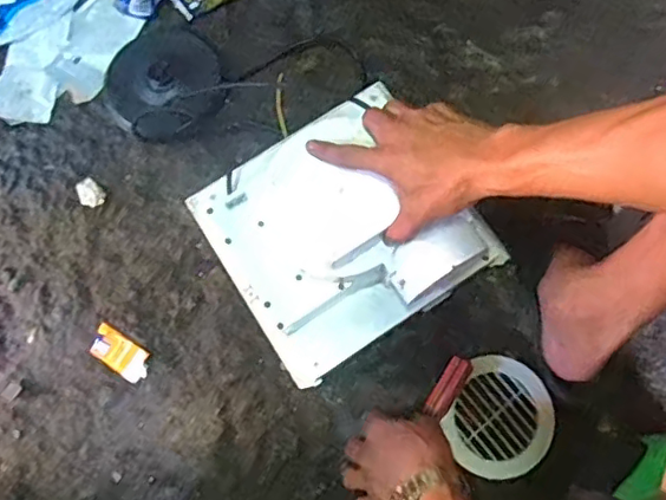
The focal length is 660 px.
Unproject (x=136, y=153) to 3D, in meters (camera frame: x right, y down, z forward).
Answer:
(-0.241, -0.120, 0.811)

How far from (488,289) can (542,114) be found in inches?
8.97

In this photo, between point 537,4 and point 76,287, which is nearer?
point 76,287

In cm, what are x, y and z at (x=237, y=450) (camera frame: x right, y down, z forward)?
(-10.0, 21.0, 72.5)

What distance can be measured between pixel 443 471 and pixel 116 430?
0.377 metres

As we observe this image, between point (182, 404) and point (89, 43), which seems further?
point (89, 43)

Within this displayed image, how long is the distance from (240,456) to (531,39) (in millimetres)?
616

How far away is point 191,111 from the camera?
2.652 ft

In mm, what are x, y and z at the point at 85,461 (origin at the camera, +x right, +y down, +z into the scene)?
(-261, 221, 727)

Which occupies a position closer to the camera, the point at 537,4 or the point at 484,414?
the point at 484,414

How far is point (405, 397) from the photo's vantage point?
733mm

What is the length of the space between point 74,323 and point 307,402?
0.279m

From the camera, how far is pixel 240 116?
0.827 meters

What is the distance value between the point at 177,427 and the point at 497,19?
63.1 centimetres

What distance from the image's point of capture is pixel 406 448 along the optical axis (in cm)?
57.3

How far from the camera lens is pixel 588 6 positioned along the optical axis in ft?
2.804

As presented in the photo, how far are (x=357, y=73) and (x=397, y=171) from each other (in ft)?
0.981

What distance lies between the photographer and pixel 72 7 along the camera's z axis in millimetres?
845

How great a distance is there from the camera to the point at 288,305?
2.172 feet

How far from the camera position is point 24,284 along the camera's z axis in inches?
30.50

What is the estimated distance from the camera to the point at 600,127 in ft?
1.436
